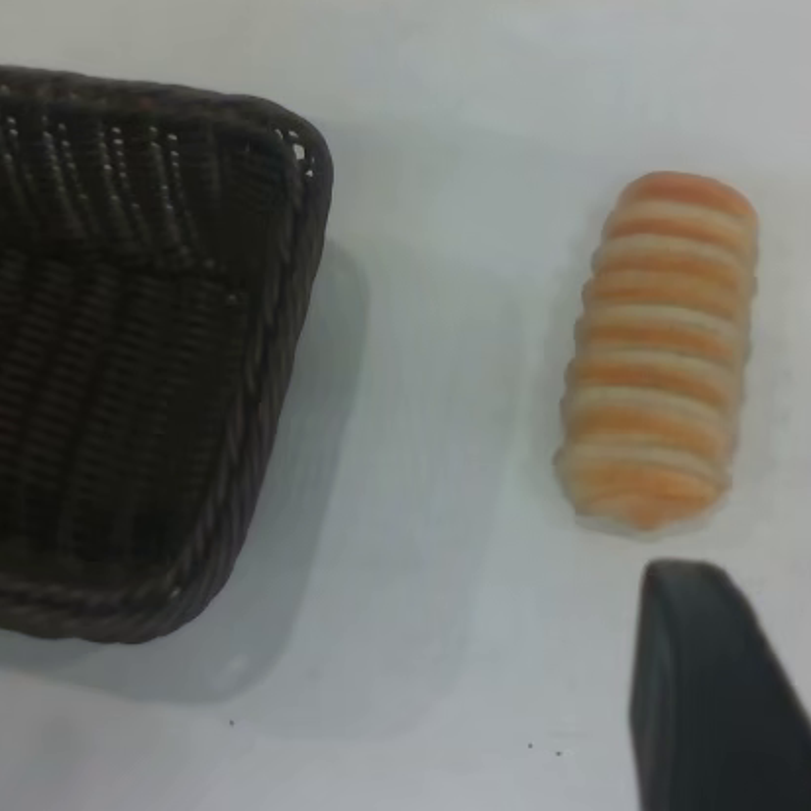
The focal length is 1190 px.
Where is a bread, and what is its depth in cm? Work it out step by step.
Pixel: (664, 350)
Edges: (634, 533), (683, 173)
Apparent size = √((683 - 634)² + (533 - 173)²) = 363 px
Actual size ≈ 14.4 cm
Distance = focal length · actual size / apparent size = 1190 · 14.4 / 363 = 47.2 cm
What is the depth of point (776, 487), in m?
0.45
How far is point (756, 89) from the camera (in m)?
0.53
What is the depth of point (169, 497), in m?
0.46
